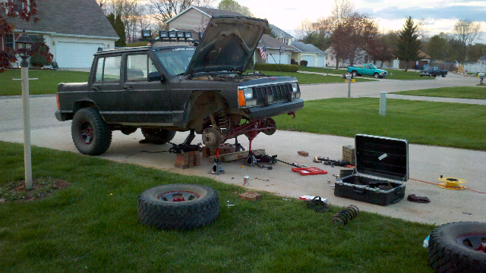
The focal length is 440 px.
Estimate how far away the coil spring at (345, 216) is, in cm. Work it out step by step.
Edge pixels: (333, 224), (357, 207)
Physical size ~ 32.4 cm
Size in the image = sqrt((357 - 333)**2 + (224 - 207)**2) = 29 px
Distance from the camera = focal length * physical size / size in the image = 440 * 32.4 / 29 = 491.6 cm
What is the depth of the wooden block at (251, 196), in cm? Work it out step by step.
Edge pixels: (239, 194), (261, 198)
Physical size ~ 29.0 cm
Size in the image = sqrt((261 - 239)**2 + (198 - 194)**2) = 22 px
Distance from the camera = focal length * physical size / size in the image = 440 * 29.0 / 22 = 580.0 cm
